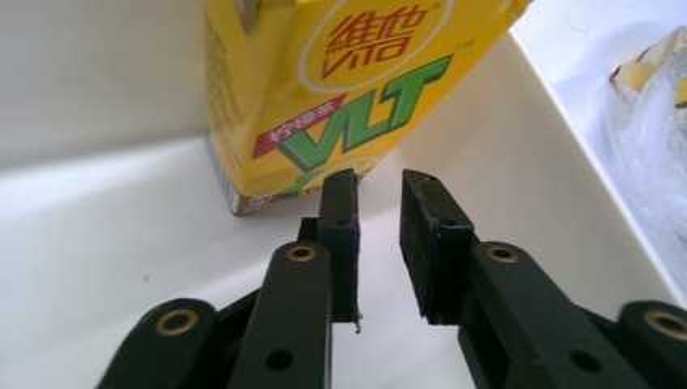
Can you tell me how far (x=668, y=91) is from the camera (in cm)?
22.3

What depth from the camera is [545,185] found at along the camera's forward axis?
120 mm

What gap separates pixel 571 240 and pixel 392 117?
0.072m

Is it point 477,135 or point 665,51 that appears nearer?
point 477,135

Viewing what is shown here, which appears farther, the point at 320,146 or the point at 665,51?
the point at 665,51

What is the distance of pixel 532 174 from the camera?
0.403 feet

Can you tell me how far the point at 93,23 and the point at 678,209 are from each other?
32.5 centimetres

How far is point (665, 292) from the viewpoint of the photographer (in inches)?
3.80

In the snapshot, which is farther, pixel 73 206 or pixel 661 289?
pixel 73 206

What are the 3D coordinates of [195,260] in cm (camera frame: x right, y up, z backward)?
(-5.6, -2.5, -13.2)

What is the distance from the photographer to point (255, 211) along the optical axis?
0.479 feet

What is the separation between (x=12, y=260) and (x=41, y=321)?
0.023 m

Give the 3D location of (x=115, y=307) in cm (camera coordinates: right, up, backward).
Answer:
(-7.8, -3.8, -11.9)

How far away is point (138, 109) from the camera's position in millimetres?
128

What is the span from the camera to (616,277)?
10.6cm

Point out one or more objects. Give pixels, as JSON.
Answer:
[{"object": "carton", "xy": [341, 89]}]

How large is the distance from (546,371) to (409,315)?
0.374 ft

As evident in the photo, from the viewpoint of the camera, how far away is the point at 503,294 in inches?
2.37
